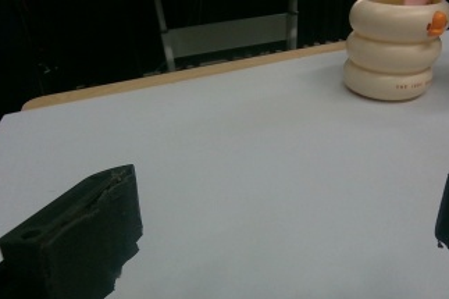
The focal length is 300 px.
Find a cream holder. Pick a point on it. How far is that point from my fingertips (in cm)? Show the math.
Where the fingertips would meet: pixel (285, 187), depth: about 11.4 cm
Cream holder: pixel (394, 45), depth: about 31.0 cm
Forward = object depth - fingertip depth = 31.0 - 11.4 = 19.6 cm
Right of the fingertips: about 12.9 cm
Down from the fingertips: about -13.3 cm
Total distance = sqrt(forward^2 + right^2 + down^2) = sqrt(19.6^2 + 12.9^2 + (-13.3)^2) = 27.0 cm
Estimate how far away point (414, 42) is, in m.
0.30
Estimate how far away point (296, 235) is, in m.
0.20
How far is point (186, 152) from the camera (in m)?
0.28
